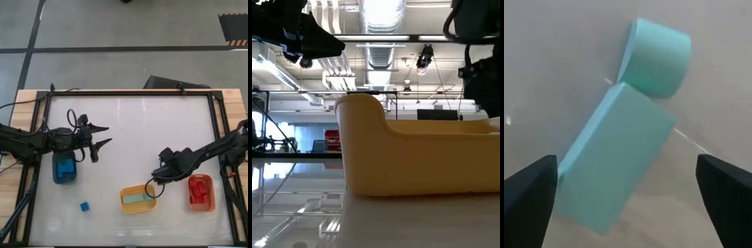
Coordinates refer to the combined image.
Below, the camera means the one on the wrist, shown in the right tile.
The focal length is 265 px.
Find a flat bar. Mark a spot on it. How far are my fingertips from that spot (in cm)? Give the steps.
Where the fingertips would meet: pixel (634, 168), depth ≈ 10.9 cm
Flat bar: pixel (610, 162), depth ≈ 12.6 cm
Forward = object depth - fingertip depth = 12.6 - 10.9 = 1.7 cm
Right of the fingertips ≈ -1.0 cm
Down from the fingertips ≈ 0.0 cm
Distance = √(forward² + right² + down²) = √(1.7² + (-1.0)² + 0.0²) = 2.0 cm
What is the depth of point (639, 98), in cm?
12.7
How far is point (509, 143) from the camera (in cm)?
14.7
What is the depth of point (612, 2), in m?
0.151
